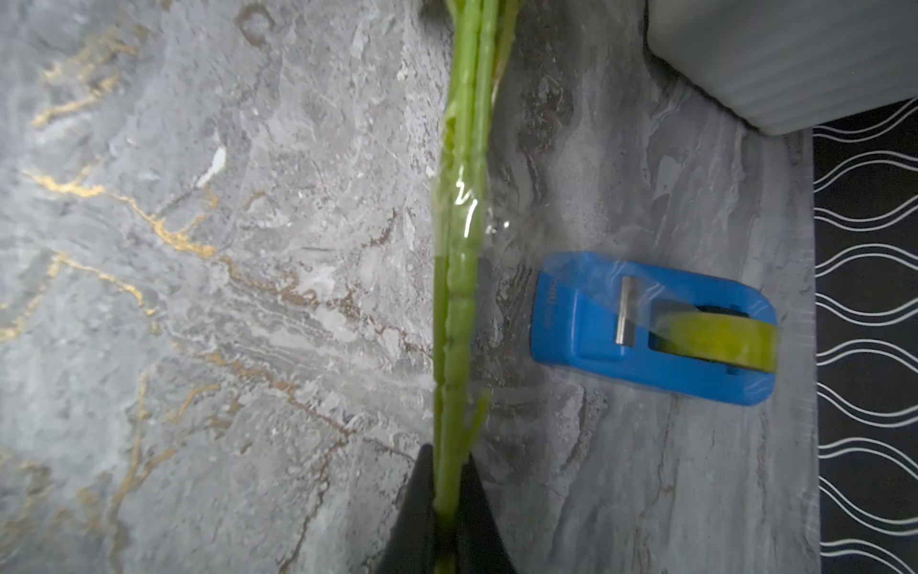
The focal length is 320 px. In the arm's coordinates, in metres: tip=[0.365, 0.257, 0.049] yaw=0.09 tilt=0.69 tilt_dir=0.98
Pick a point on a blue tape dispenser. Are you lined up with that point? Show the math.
Blue tape dispenser: pixel (645, 338)
Where the gripper would land, going straight down: (403, 421)
Error right in the picture ~ 0.099 m
Error up in the picture ~ 0.030 m
Picture right, in the arm's axes = (cos(yaw), sin(yaw)) = (cos(0.09), sin(0.09)) = (0.996, 0.090)
Picture up, in the arm's axes = (-sin(yaw), cos(yaw)) = (-0.090, 0.996)
Move = error right * picture right + error up * picture up = 0.099 * (0.996, 0.090) + 0.030 * (-0.090, 0.996) = (0.096, 0.039) m
New position = tip + move = (0.365, 0.257) + (0.096, 0.039) = (0.461, 0.296) m
Length of the move = sqrt(0.096**2 + 0.039**2) = 0.104 m
Lined up (within 0.02 m)? 0.104 >= 0.02, so no
